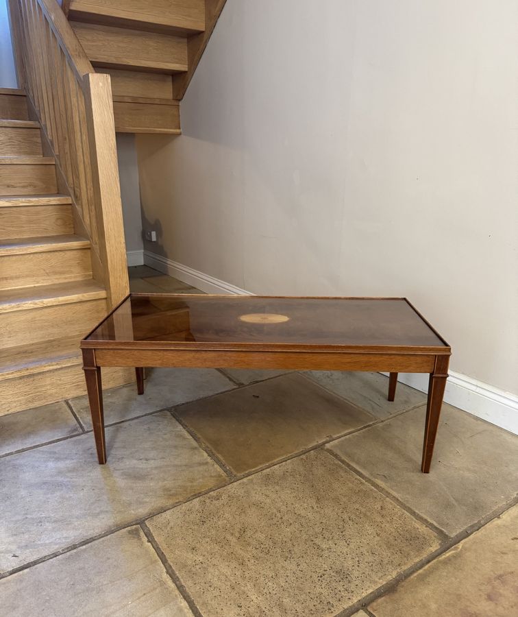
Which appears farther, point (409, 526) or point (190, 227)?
point (190, 227)

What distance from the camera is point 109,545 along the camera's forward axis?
1270 millimetres

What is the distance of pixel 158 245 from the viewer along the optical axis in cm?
440

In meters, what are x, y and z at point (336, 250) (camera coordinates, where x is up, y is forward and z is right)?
(0.31, 2.45, 0.41)

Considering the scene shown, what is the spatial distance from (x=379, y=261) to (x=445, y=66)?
0.85 m

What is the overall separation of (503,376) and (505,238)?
1.79 ft

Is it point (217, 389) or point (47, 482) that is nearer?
point (47, 482)

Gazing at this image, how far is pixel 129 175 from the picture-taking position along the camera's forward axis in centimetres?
448

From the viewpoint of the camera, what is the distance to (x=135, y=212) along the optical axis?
456 cm

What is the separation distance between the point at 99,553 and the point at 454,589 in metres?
0.93

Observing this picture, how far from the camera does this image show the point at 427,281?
6.66 ft

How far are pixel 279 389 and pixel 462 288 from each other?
919 millimetres

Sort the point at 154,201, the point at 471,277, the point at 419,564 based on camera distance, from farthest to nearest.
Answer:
1. the point at 154,201
2. the point at 471,277
3. the point at 419,564

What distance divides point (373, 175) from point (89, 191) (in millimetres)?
1344

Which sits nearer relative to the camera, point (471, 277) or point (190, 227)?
point (471, 277)

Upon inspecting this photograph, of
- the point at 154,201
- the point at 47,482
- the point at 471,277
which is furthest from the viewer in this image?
the point at 154,201

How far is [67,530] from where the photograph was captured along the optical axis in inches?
52.2

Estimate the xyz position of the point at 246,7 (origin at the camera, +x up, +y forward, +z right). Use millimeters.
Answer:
(1804, 2746, -76)

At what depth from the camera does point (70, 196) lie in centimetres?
247

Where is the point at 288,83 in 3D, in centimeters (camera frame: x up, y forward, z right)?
(125, 255, 16)

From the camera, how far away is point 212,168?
3.36 metres

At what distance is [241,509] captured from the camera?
55.1 inches

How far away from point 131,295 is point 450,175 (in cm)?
142
